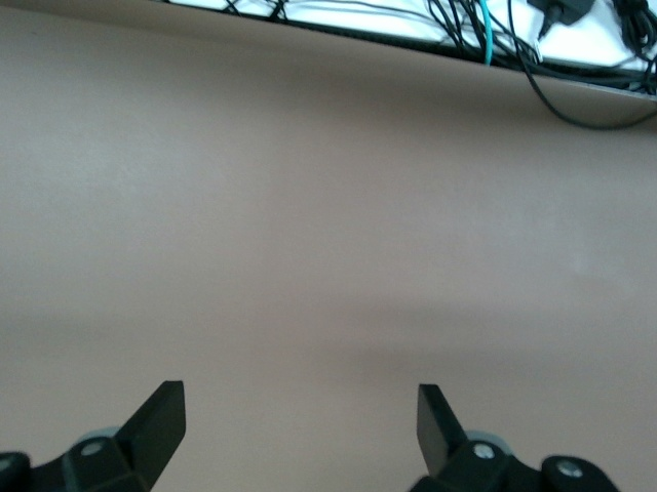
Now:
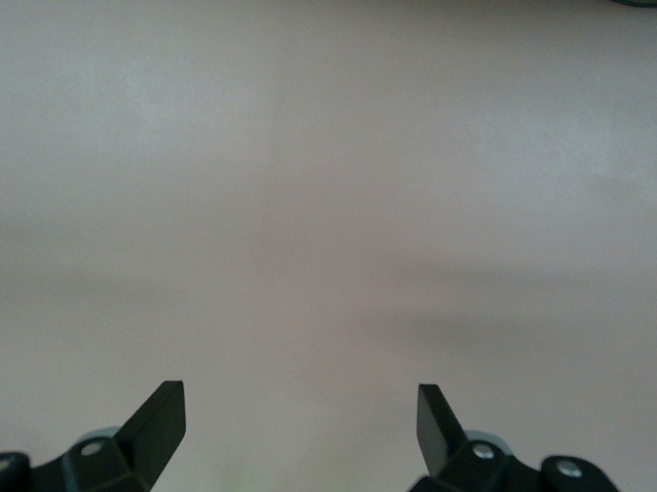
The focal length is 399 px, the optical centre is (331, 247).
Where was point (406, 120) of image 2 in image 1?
[398, 226]
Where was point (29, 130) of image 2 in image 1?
[11, 239]
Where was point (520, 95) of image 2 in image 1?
[502, 202]
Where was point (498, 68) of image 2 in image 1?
[480, 178]
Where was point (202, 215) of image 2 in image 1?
[194, 323]
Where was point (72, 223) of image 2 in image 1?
[50, 335]
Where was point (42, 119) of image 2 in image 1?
[27, 227]
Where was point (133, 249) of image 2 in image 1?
[118, 360]
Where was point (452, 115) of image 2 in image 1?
[441, 220]
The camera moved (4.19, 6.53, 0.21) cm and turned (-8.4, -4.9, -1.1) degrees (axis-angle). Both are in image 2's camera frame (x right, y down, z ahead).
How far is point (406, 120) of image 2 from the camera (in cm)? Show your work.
Same point in image 1: (398, 226)
Lens distortion: small
Corrected for the turn = (398, 226) rotated by (8.4, 4.9, 1.1) degrees = (436, 167)
Parallax in y = 167 - 120 = 47 px
Pixels from centre = 167 - 247 = -80 px
Depth = (focal length × move down - pixels from centre × move ahead) / parallax = (399 × 6.53 - (-80) × 0.21) / 47 = (2605.47 - (-16.8)) / 47 = 2622.27 / 47 = 55.8 cm
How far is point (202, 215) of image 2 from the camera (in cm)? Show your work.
Same point in image 1: (194, 323)
Lens distortion: small
Corrected for the turn = (194, 323) rotated by (8.4, 4.9, 1.1) degrees = (232, 260)
Parallax in y = 260 - 215 = 45 px
Pixels from centre = 260 - 247 = 13 px
Depth = (focal length × move down - pixels from centre × move ahead) / parallax = (399 × 6.53 - 13 × 0.21) / 45 = (2605.47 - 2.73) / 45 = 2602.74 / 45 = 57.8 cm
